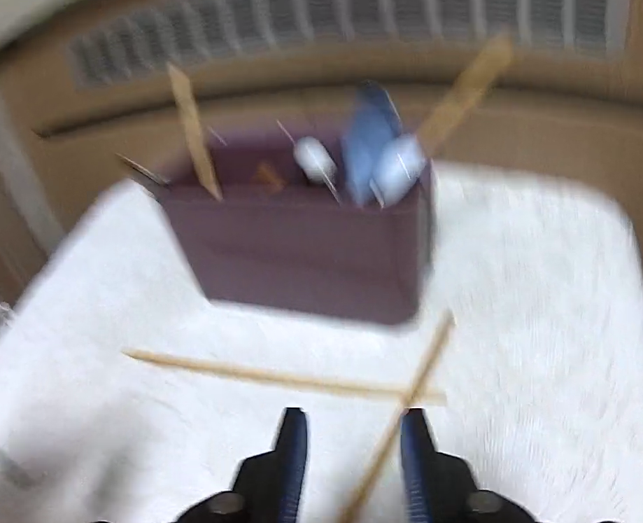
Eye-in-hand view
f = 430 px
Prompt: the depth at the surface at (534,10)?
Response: 274 millimetres

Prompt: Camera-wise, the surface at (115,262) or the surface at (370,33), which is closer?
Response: The surface at (370,33)

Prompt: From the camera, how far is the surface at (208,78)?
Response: 411 millimetres

